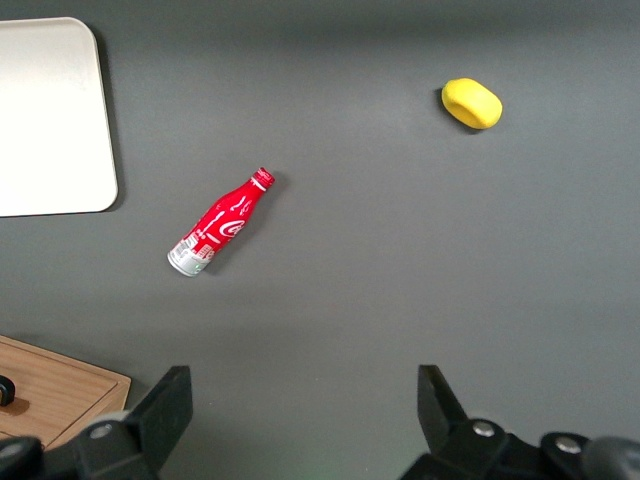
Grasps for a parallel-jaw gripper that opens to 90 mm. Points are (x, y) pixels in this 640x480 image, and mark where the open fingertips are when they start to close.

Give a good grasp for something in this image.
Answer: [[457, 123], [483, 83]]

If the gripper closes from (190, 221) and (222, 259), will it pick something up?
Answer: Yes

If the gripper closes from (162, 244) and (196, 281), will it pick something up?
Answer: No

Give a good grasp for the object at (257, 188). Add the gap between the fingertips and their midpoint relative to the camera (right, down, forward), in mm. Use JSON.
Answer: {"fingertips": [[206, 203], [243, 238]], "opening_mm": 72, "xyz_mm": [-143, -28, 554]}

